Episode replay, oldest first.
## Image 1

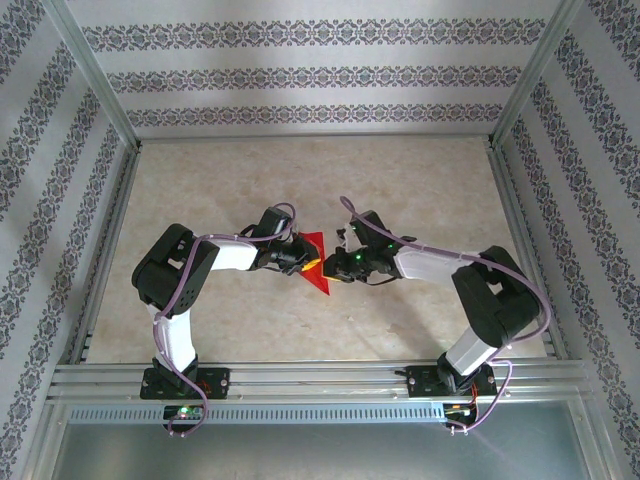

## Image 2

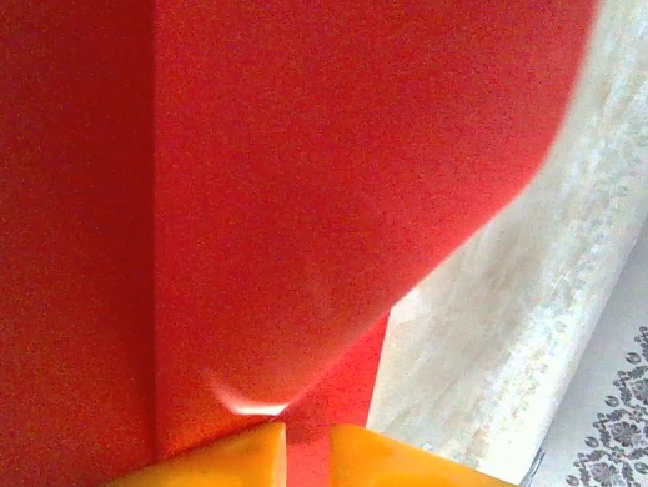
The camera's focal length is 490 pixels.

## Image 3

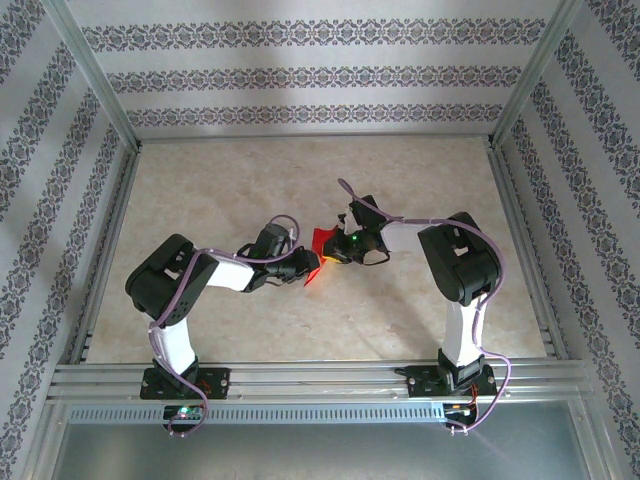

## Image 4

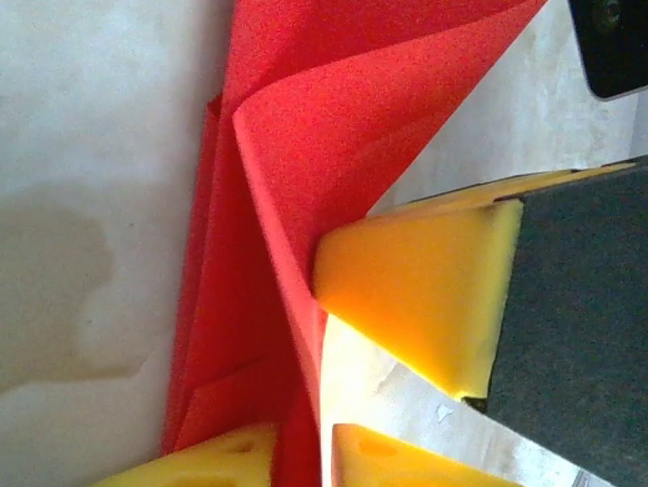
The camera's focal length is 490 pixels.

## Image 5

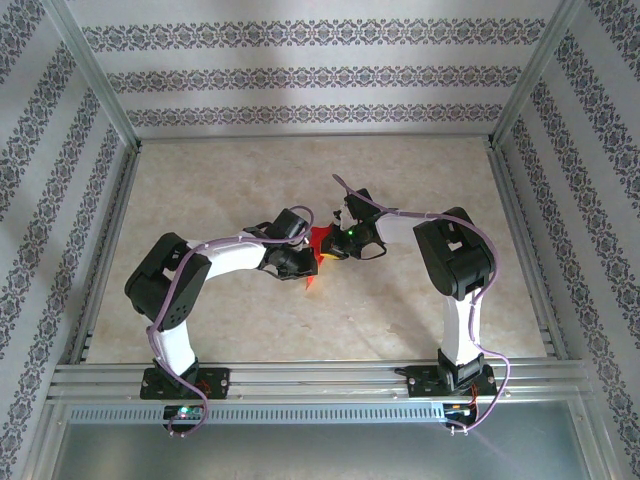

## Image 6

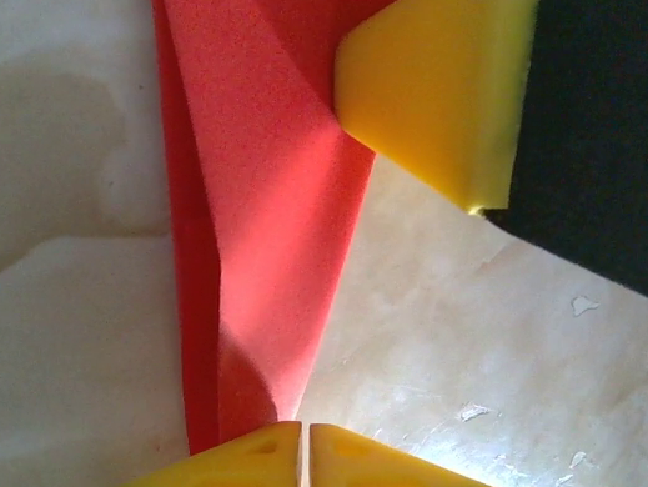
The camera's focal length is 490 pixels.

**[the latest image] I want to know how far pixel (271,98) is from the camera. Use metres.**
roughly 0.081 meters

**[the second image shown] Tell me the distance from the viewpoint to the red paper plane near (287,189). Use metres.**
roughly 0.071 meters

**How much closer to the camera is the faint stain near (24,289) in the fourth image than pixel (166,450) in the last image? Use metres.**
0.030 meters

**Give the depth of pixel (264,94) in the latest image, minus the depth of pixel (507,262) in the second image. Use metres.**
-0.097 meters

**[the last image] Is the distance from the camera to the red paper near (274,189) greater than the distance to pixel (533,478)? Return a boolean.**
false

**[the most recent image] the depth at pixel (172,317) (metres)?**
roughly 0.083 meters

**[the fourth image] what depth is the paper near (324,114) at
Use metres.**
roughly 0.091 meters

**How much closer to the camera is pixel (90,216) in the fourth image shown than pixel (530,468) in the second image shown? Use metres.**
0.521 meters

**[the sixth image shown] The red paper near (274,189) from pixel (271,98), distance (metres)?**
roughly 0.015 meters

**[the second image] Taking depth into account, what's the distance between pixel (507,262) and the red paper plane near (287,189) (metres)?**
roughly 0.129 meters

